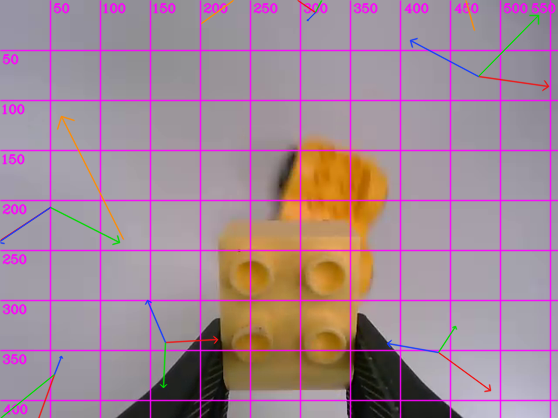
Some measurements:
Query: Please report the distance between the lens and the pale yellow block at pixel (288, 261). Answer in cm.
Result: Roughly 7.8 centimeters
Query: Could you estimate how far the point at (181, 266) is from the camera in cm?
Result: Roughly 19.1 centimeters
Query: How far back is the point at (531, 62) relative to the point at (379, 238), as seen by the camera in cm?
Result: Roughly 8.3 centimeters
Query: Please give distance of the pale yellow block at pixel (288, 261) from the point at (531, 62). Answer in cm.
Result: Roughly 35.2 centimeters
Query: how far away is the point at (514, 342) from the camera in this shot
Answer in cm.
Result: Roughly 22.8 centimeters
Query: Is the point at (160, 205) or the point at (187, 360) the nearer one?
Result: The point at (187, 360)
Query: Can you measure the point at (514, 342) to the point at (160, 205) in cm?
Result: Roughly 24.7 centimeters
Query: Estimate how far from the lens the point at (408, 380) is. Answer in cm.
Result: Roughly 6.0 centimeters
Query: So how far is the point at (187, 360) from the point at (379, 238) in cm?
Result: Roughly 17.7 centimeters
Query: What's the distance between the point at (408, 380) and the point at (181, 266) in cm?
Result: Roughly 15.3 centimeters
